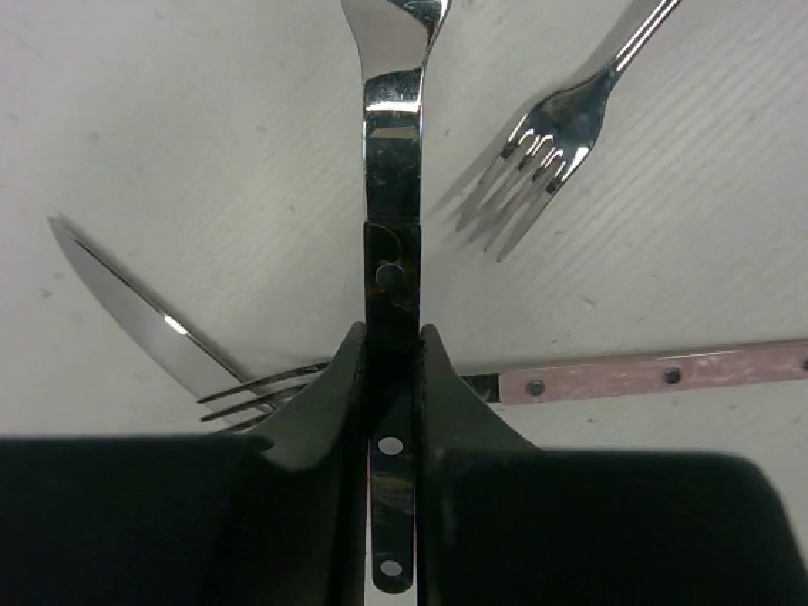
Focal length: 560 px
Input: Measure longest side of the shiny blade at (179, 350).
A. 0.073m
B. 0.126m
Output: A
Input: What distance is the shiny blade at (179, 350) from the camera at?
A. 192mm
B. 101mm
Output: A
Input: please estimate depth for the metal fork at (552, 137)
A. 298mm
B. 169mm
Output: B
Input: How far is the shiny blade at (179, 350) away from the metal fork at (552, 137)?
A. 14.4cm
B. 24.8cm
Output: A
